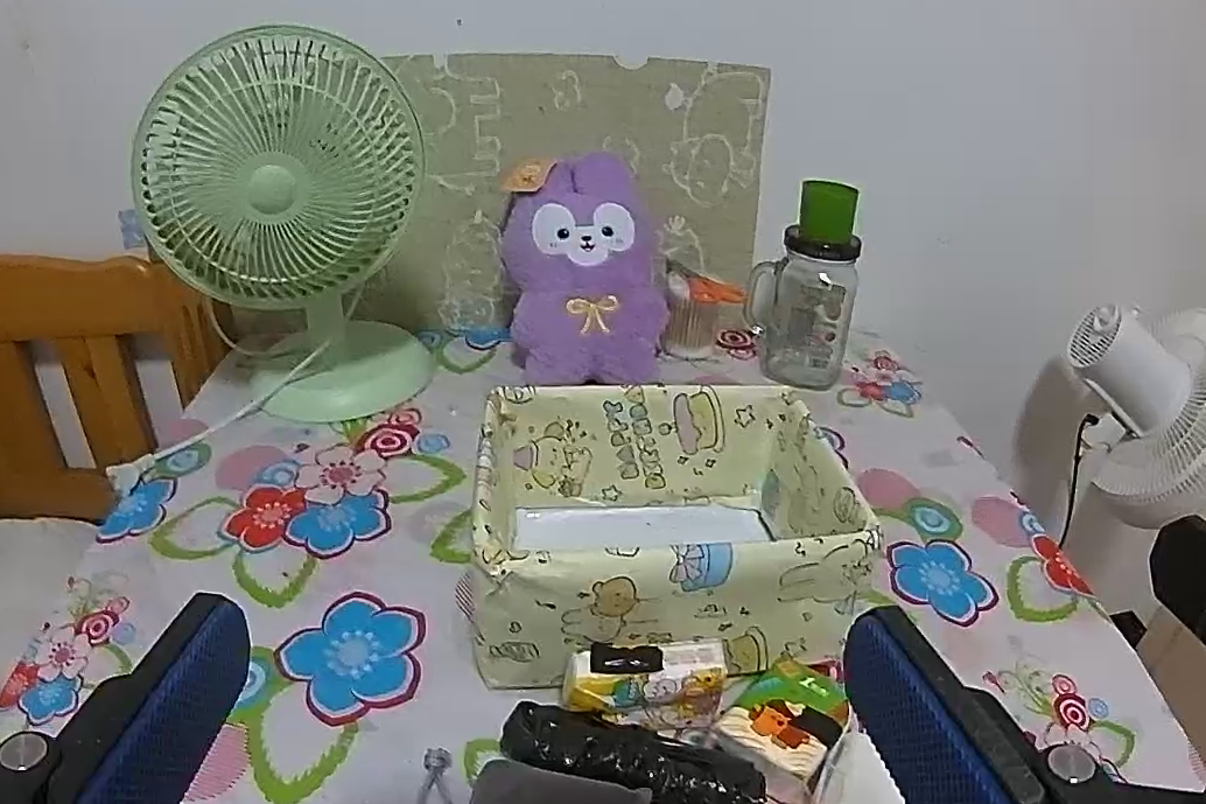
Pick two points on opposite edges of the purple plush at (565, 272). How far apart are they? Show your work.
True size ≈ 12.7 cm
Edges: (512, 279), (653, 263)
Size in pixels = √((653 − 512)² + (279 − 263)²) = 142 px
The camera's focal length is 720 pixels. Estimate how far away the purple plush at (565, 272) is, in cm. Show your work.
Depth = focal length × true size ÷ size in pixels = 720 × 12.7 ÷ 142 = 64.4 cm
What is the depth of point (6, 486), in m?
0.797
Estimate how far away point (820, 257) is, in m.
0.583
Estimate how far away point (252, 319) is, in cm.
74.2
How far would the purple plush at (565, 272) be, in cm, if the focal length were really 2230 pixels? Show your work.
Depth = focal length × true size ÷ size in pixels = 2230 × 12.7 ÷ 142 = 199.4 cm
